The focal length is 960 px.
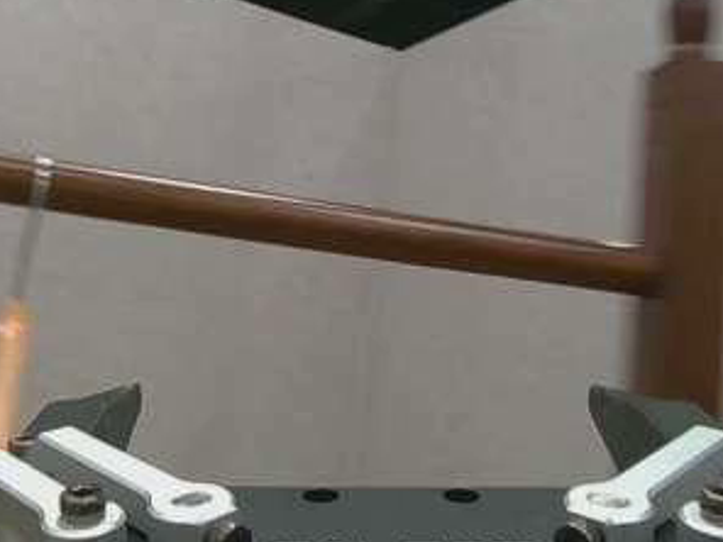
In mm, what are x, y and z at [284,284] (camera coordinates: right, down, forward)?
(-186, 29, 2321)

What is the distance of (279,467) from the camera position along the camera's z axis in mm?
2273

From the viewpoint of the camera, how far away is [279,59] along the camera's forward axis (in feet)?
7.695

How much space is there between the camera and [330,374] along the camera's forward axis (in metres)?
2.367

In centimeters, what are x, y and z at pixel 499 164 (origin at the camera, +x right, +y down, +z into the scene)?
(29.1, -22.9, 203.8)

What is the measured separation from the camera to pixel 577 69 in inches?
73.15

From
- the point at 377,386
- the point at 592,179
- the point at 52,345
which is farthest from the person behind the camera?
the point at 377,386

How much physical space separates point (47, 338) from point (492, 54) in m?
1.150

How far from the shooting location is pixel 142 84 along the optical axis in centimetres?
217.0

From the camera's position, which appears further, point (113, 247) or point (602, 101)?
point (113, 247)

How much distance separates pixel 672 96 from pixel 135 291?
1.801 metres

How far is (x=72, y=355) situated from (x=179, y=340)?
0.243 metres

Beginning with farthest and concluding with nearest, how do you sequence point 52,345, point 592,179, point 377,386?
point 377,386 > point 52,345 > point 592,179

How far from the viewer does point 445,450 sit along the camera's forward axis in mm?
2031

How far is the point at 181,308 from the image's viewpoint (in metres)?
2.197

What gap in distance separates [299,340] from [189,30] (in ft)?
2.587

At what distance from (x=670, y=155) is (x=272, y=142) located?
190.7 centimetres

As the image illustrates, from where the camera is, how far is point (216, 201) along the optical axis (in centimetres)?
44.6

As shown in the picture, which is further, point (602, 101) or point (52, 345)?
point (52, 345)

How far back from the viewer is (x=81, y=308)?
2.088m

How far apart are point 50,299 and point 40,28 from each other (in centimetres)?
60.0

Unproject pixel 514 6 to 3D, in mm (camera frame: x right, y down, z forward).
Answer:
(322, -561, 1997)

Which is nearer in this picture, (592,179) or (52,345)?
(592,179)
